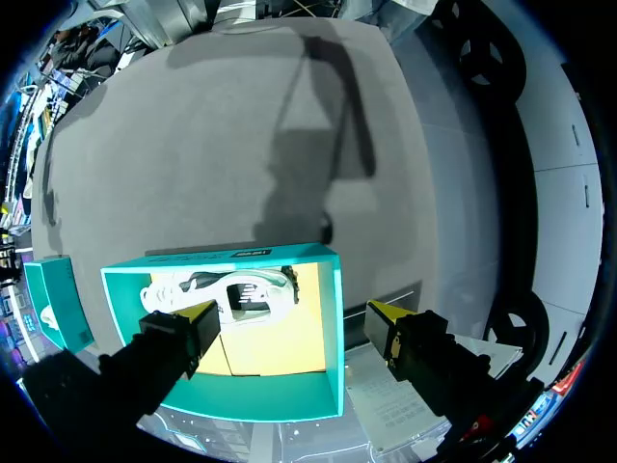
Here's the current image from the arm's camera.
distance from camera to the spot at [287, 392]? About 314 millimeters
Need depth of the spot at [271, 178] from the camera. About 353 millimeters
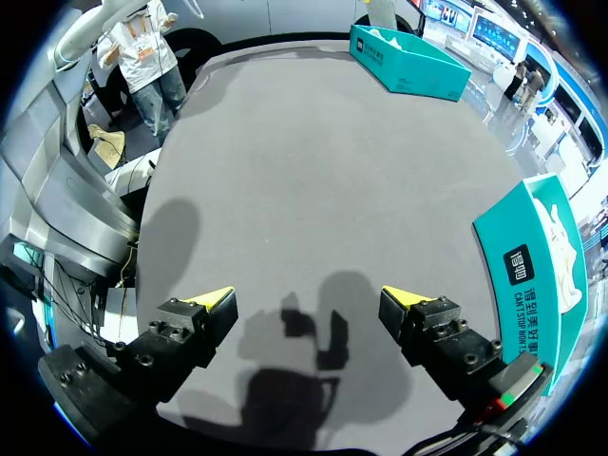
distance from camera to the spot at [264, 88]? About 462 millimeters
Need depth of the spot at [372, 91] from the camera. About 449 millimeters
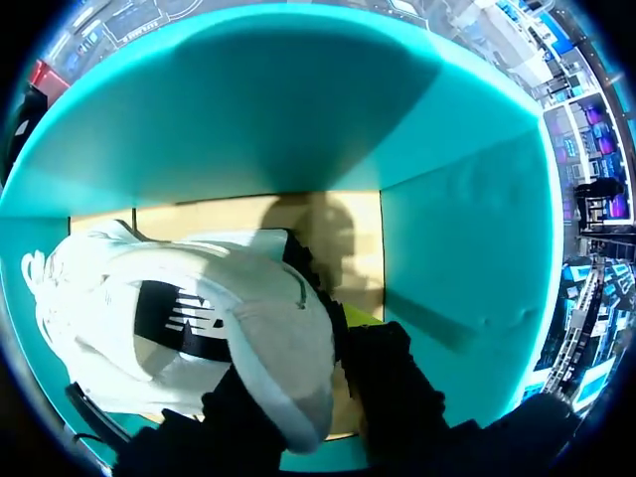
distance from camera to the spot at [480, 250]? About 69 millimeters
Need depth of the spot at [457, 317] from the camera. About 81 millimeters
